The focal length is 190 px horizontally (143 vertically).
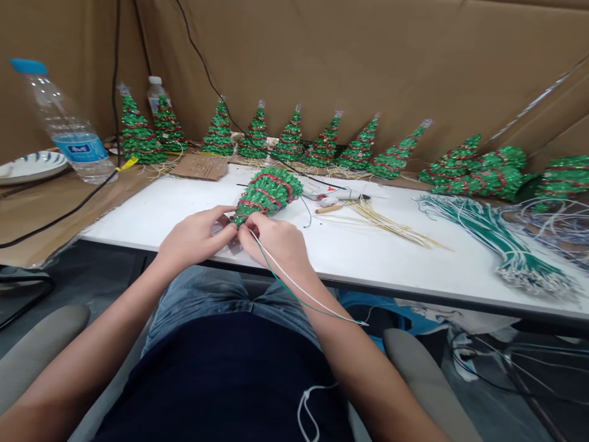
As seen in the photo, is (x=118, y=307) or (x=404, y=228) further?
(x=404, y=228)

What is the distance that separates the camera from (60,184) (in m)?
0.276

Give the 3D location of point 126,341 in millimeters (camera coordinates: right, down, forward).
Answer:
(-193, 186, 189)

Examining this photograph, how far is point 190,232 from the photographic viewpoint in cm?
21.8

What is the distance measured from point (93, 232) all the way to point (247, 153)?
19.25 inches

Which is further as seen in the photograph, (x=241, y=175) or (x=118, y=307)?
(x=241, y=175)

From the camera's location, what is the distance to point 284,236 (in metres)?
0.232

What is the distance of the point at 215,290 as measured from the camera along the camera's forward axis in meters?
0.420

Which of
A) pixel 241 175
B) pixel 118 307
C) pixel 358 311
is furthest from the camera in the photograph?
pixel 358 311

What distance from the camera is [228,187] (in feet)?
1.368

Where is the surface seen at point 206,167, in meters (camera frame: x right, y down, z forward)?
(-0.223, -0.180, 0.456)

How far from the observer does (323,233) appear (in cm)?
35.0

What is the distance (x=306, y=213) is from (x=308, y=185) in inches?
4.19

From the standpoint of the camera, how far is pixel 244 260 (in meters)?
0.256

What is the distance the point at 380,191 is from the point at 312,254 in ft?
1.127

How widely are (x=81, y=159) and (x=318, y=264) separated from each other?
0.451m

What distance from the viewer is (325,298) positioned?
0.237 metres

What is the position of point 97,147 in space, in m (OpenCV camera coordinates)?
(-0.333, -0.166, 0.265)

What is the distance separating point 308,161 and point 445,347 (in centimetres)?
109.5

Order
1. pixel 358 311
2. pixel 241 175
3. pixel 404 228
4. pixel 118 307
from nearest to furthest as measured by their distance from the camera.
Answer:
pixel 118 307 → pixel 404 228 → pixel 241 175 → pixel 358 311

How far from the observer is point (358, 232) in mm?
372

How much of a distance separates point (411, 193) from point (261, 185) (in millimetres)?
420
